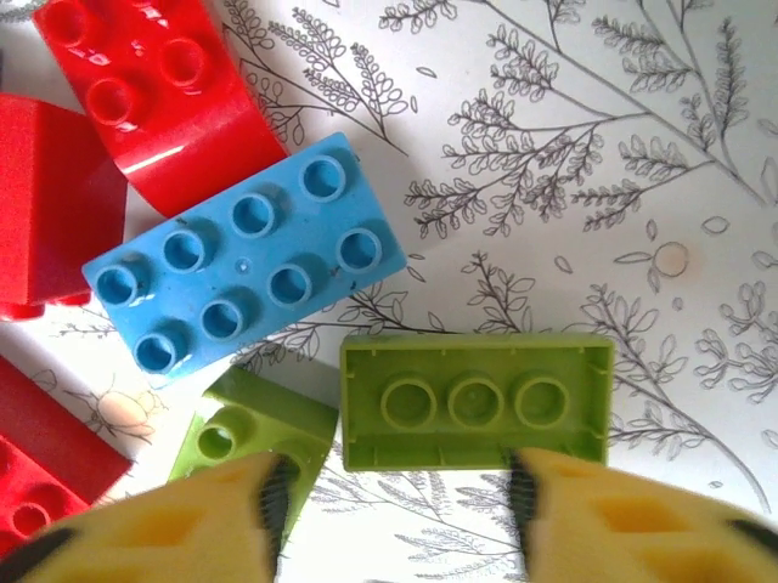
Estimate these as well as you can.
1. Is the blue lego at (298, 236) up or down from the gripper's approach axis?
up
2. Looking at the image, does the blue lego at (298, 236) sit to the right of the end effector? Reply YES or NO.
NO
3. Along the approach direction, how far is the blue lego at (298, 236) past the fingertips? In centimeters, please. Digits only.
2.6
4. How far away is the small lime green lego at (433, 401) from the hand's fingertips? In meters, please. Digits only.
0.019
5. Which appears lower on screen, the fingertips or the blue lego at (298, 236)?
the fingertips
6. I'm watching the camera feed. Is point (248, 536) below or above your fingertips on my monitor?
below
